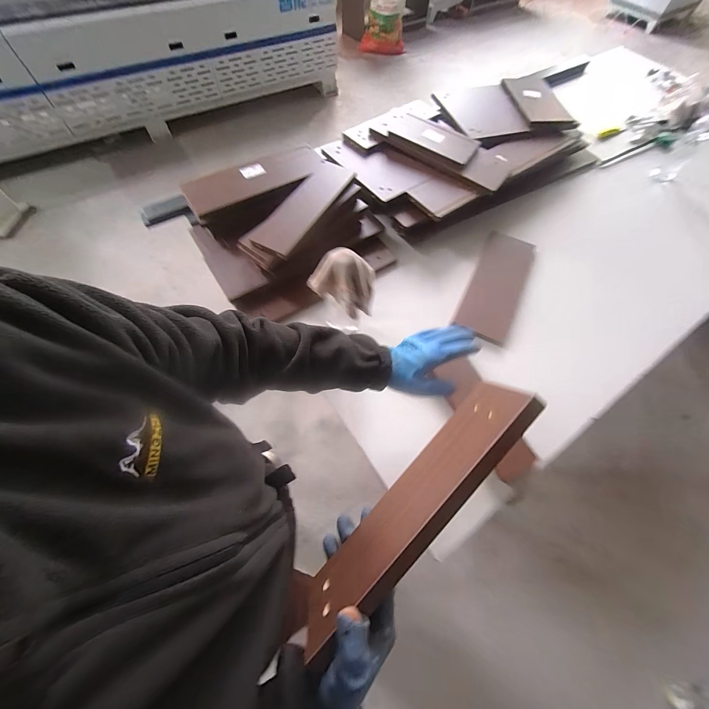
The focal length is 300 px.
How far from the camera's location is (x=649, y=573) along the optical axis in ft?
4.337

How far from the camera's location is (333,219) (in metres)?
0.817

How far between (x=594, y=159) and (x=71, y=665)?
5.997 ft

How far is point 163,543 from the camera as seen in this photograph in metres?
0.204

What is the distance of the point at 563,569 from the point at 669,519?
707 millimetres

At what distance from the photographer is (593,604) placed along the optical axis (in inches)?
48.10

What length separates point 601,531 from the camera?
1.394 metres

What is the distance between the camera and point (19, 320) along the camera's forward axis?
0.569 feet

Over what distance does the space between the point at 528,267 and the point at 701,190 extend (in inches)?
36.31

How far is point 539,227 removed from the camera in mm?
1022

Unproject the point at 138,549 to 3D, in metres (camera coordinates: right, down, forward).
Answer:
(-0.137, 0.124, 0.191)

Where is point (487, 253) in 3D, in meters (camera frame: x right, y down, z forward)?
(0.421, -0.322, 0.956)

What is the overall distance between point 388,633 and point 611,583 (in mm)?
1592

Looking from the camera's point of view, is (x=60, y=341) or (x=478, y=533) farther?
(x=478, y=533)

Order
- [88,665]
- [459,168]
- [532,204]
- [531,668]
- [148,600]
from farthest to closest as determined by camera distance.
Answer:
[531,668]
[532,204]
[459,168]
[148,600]
[88,665]

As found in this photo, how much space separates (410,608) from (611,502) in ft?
3.599

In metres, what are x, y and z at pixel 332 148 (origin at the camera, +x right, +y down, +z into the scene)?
(-0.072, -0.689, 1.008)

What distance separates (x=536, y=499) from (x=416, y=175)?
1.458m

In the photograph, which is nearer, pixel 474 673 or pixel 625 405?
pixel 474 673

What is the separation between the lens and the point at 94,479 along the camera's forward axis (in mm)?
182

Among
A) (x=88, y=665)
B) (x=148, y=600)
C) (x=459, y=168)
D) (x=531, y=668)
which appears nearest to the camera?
(x=88, y=665)

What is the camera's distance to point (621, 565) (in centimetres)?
131.7

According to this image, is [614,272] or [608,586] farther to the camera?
[608,586]
